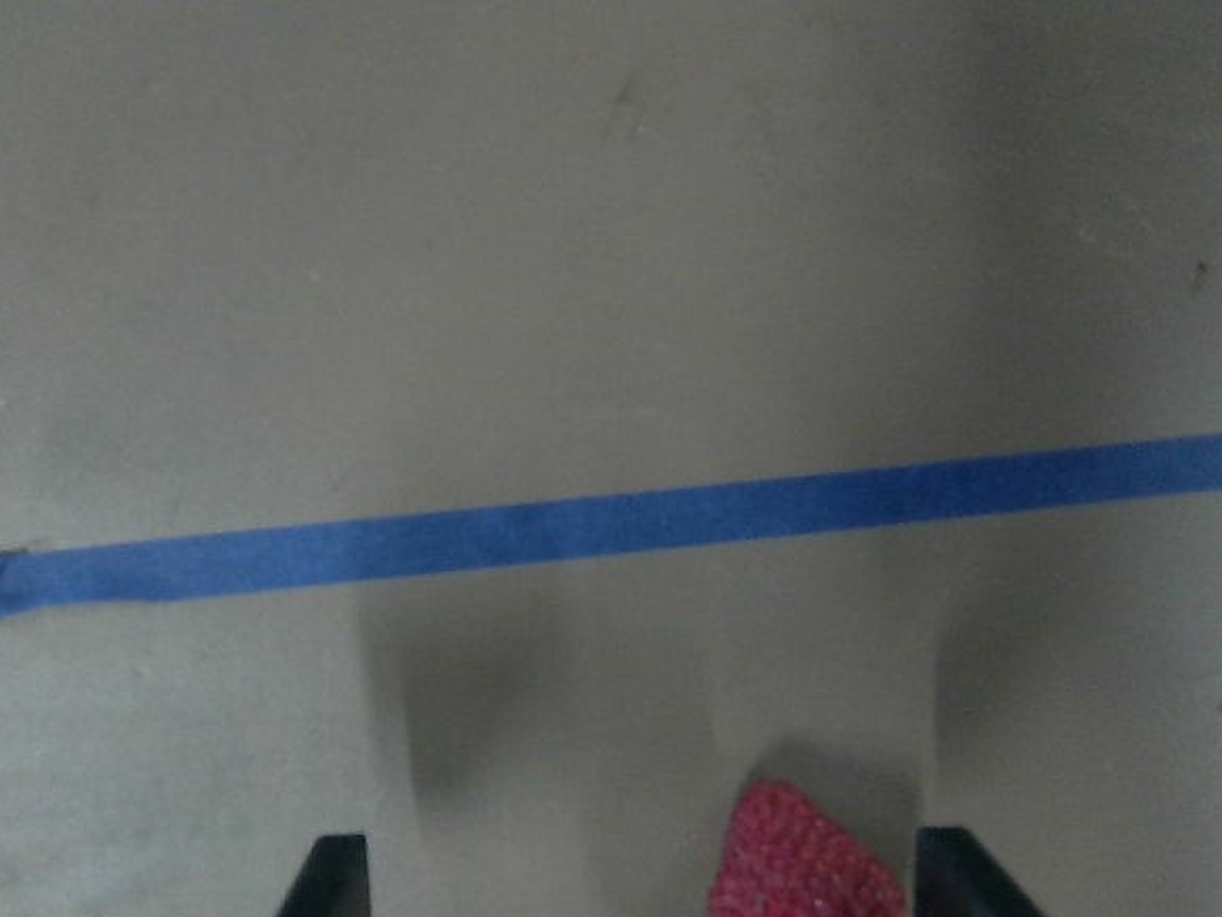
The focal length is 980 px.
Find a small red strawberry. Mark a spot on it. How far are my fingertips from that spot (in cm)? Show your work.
Where the fingertips would meet: at (635, 861), depth ≈ 16.0 cm
Small red strawberry: at (803, 905), depth ≈ 15.0 cm
Ahead = object depth − fingertip depth = 15.0 − 16.0 = -1.0 cm
Right of the fingertips ≈ 2.5 cm
Down from the fingertips ≈ 0.3 cm
Total distance = √(ahead² + right² + down²) = √((-1.0)² + 2.5² + 0.3²) = 2.7 cm
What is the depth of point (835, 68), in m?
0.153
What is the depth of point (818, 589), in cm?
16.7
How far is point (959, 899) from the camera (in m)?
0.130
